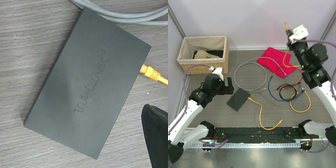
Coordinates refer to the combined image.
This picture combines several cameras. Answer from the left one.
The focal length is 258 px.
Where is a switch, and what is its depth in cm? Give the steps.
Position in the image: (89, 83)
Edge pixels: (59, 142), (117, 26)
Span in the image = sqrt((117 - 59)^2 + (142 - 26)^2) = 130 px
Physical span ≈ 15.7 cm
Depth = focal length * physical span / span in the image = 258 * 15.7 / 130 = 31.2 cm
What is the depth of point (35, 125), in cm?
29.6
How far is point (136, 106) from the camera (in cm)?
34.9
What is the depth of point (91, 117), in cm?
31.0
